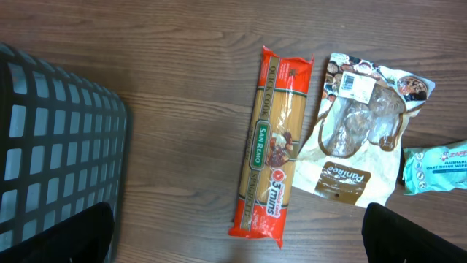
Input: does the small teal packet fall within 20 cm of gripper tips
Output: nope
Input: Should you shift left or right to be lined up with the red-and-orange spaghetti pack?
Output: right
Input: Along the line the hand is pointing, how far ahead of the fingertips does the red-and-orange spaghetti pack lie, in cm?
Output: 26.0 cm
